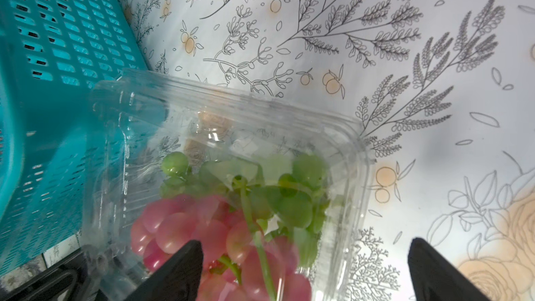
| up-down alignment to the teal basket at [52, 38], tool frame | up: 0.065 metres |
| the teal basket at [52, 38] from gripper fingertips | 0.214 metres |
